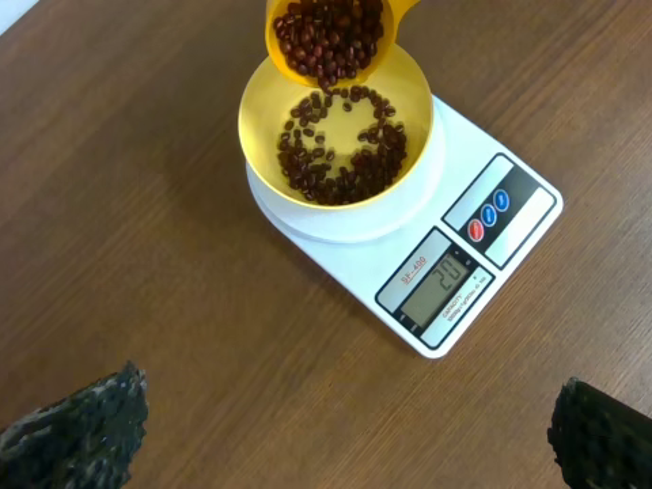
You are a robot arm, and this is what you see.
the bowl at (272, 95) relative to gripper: 5.7 cm left, 3.2 cm up, 23.9 cm forward
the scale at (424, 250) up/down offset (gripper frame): 6.7 cm down
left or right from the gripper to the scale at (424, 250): Right
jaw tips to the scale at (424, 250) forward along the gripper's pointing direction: 20.5 cm
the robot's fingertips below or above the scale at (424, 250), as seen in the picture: Below
